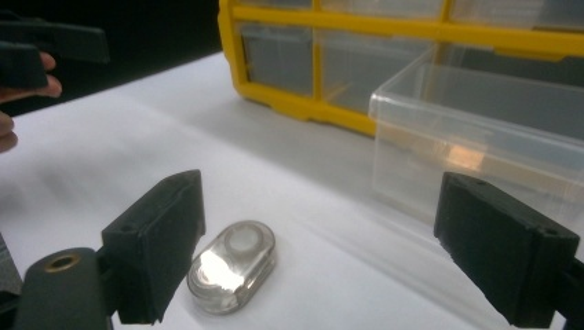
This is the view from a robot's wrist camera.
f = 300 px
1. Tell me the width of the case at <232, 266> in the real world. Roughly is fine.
0.04 m
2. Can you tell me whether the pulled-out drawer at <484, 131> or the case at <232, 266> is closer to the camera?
the pulled-out drawer
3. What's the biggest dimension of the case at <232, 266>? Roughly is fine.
0.06 m
